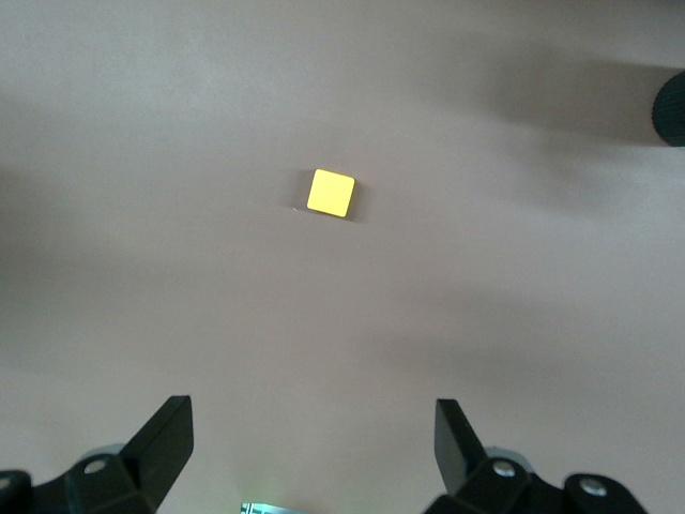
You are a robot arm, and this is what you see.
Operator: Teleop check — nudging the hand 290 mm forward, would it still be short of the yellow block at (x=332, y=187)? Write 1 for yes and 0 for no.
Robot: 1
